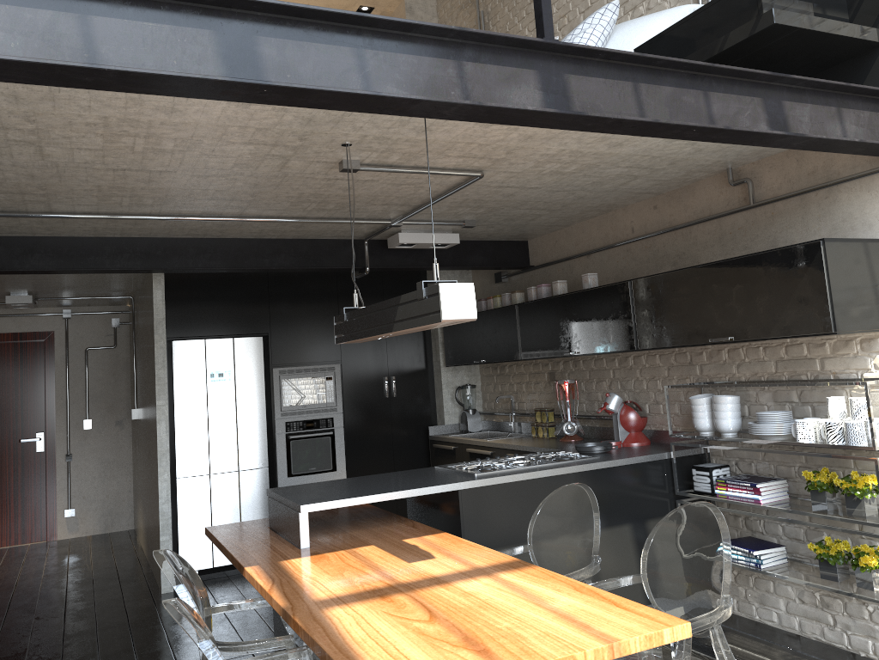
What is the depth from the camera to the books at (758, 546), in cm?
395.9
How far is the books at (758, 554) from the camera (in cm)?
395.5
